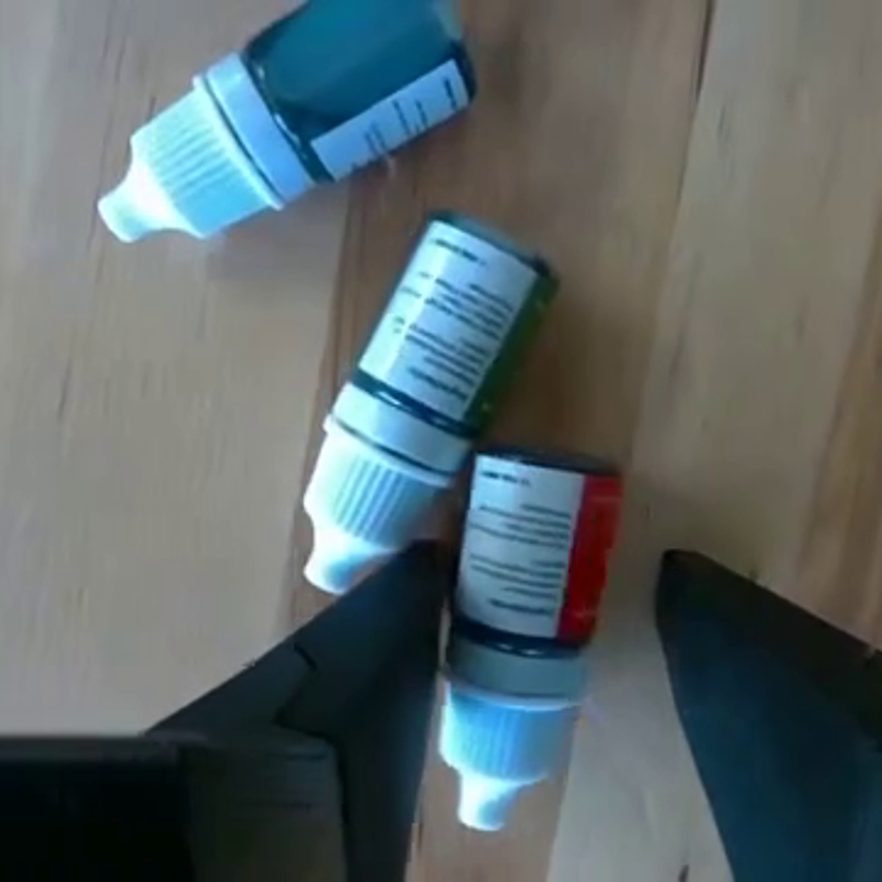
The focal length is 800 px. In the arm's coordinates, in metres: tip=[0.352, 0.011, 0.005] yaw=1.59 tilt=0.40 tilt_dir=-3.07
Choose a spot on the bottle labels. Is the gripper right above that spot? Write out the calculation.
Bottle labels: at (527, 545)
Where the gripper would land: (569, 585)
Error right in the image ≈ -0.006 m
Error up in the image ≈ 0.007 m
Image right, in the arm's axes = (cos(yaw), sin(yaw)) = (cos(1.59), sin(1.59)) = (-0.019, 1.000)
Image up, in the arm's axes = (-sin(yaw), cos(yaw)) = (-1.000, -0.019)
Move = error right × image right + error up × image up = -0.006 × (-0.019, 1.000) + 0.007 × (-1.000, -0.019) = (-0.007, -0.006) m
Target = tip + move = (0.352, 0.011) + (-0.007, -0.006) = (0.345, 0.005) m
Distance to move = √((-0.007)² + (-0.006)²) = 0.009 m
Lined up (within 0.02 m)? 0.009 < 0.02, so yes
